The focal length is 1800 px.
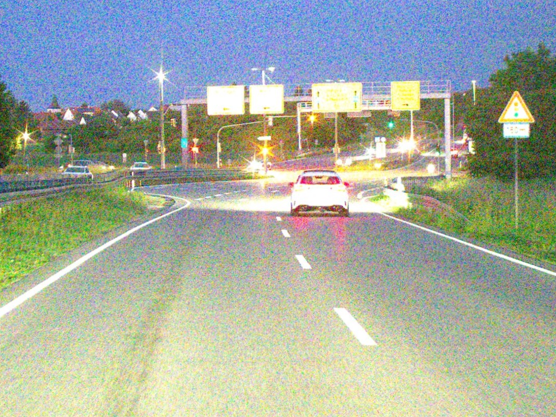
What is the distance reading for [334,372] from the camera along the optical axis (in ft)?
44.4

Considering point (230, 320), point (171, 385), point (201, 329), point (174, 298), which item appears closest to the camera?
point (171, 385)

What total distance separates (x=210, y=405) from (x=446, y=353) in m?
3.91

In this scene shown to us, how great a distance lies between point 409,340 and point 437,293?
6016 millimetres

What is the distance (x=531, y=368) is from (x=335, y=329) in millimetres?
3435

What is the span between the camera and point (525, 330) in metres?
17.3

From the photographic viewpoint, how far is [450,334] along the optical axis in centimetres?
1665

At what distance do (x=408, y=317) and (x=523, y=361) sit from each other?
13.7ft

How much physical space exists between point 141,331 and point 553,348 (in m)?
3.80

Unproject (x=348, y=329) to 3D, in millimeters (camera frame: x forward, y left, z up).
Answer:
(17180, -667, -1139)

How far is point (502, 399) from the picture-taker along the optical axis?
12.1 metres

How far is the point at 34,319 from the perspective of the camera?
17.9m

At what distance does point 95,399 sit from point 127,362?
232 cm

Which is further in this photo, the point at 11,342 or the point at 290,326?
the point at 290,326

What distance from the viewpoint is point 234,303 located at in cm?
1998

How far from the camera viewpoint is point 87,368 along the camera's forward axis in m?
13.6

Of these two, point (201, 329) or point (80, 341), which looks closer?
point (80, 341)

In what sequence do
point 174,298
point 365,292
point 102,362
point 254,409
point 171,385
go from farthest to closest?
point 365,292
point 174,298
point 102,362
point 171,385
point 254,409

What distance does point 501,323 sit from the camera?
58.8ft

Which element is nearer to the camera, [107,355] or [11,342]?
[107,355]

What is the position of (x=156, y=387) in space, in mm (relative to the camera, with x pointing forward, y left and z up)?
(12485, 843, -1237)

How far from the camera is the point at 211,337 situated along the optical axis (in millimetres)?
16138

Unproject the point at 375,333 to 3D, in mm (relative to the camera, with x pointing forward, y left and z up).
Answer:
(16660, -903, -1149)
